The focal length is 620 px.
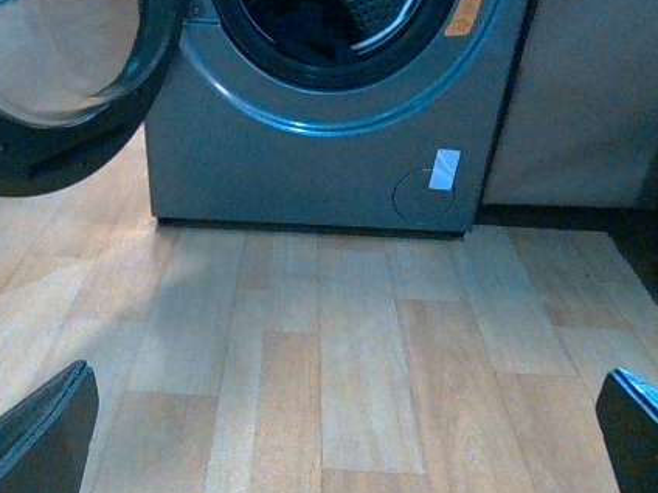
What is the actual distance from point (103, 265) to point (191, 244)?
6.57 inches

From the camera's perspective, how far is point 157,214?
1154 millimetres

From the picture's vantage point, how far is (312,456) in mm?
764

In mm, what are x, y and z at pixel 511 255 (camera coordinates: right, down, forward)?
(348, 17, 1218)

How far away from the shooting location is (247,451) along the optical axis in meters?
0.757

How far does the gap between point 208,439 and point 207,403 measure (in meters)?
0.062

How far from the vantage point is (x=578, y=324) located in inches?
41.42

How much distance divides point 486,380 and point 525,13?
1.834 feet

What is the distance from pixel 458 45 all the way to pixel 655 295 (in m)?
0.580

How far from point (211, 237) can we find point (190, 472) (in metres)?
0.537

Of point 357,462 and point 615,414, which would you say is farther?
point 357,462

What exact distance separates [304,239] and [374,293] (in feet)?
0.660

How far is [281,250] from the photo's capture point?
1158mm

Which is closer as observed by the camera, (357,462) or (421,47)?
(357,462)

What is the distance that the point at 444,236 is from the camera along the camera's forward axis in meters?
1.252

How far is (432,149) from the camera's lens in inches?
42.99

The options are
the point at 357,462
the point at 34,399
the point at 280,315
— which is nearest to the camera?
the point at 34,399

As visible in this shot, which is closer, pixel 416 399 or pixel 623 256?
pixel 416 399

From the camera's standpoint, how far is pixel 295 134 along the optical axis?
106.7 cm

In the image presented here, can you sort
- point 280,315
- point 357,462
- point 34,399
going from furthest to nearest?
point 280,315
point 357,462
point 34,399

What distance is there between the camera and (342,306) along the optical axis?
1.034 metres

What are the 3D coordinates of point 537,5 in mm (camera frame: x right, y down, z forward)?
(314, -365, 972)

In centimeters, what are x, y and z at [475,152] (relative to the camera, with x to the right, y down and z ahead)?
(25.1, -16.1, 109.7)
